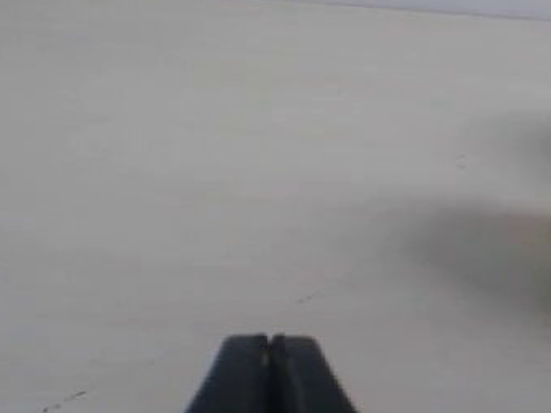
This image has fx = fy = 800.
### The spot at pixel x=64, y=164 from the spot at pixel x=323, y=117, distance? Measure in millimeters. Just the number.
165

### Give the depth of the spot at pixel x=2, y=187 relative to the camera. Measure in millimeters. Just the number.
447

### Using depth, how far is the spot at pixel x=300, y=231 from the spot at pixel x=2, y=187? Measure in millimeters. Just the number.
168

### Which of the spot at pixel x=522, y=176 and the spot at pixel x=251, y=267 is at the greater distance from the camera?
spot at pixel x=522, y=176

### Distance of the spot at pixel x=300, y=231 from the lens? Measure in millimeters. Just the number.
422

